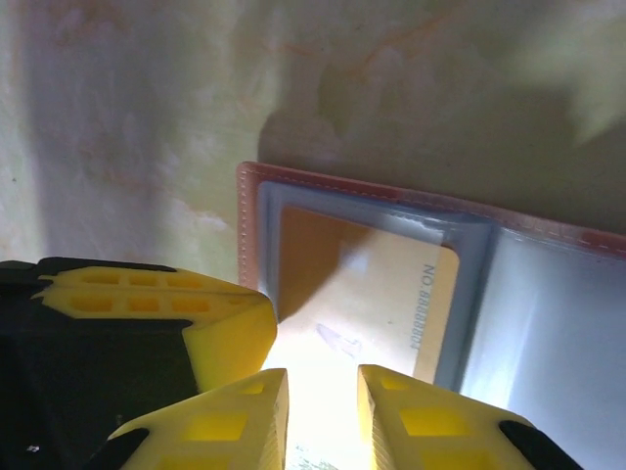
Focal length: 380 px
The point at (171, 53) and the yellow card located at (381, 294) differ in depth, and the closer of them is the yellow card located at (381, 294).
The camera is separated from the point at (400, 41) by 9.7 centimetres.
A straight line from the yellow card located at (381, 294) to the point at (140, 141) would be 13.2 centimetres long.
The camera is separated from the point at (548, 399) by 8.5 centimetres.
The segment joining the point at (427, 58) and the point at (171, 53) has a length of 10.1 centimetres.
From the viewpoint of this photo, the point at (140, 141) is 17.1 centimetres away.
